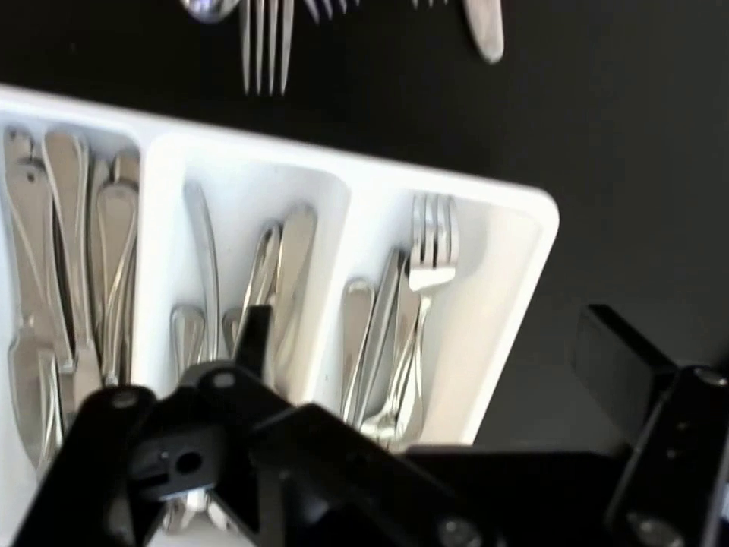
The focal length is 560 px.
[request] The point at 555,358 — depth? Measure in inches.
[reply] 14.3 in from the camera.
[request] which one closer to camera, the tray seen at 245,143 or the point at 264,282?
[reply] Going with the tray seen at 245,143.
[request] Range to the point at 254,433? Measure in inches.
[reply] I'd estimate 3.7 in.
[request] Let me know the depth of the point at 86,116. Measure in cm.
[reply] Roughly 22.6 cm.
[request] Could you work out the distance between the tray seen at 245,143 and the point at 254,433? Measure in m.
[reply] I get 0.170 m.
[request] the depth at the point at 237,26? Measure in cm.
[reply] Maybe 25.9 cm.
